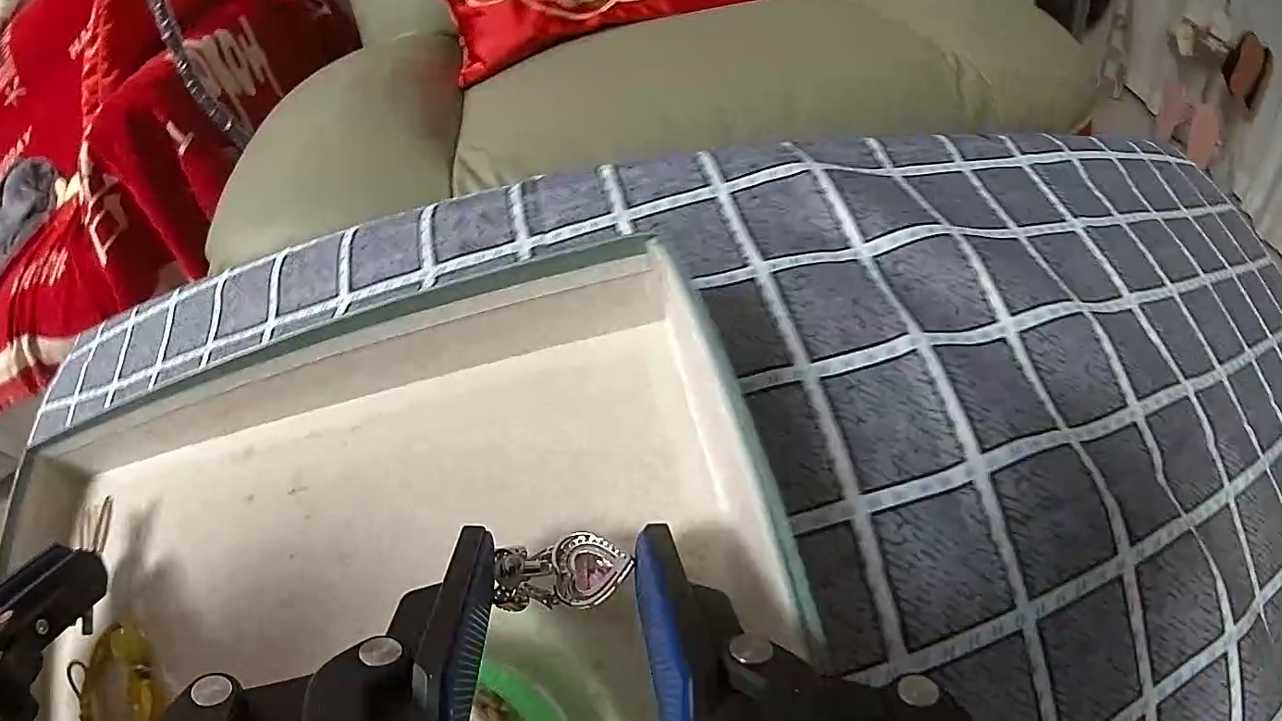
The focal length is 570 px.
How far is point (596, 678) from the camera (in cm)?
12.0
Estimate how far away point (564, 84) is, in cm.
47.3
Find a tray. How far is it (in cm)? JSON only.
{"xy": [306, 481], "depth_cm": 16.9}
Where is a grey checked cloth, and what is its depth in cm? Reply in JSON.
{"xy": [1026, 373], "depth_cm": 13.2}
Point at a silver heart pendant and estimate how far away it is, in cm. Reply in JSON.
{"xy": [588, 565], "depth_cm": 12.9}
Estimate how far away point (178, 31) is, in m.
0.435
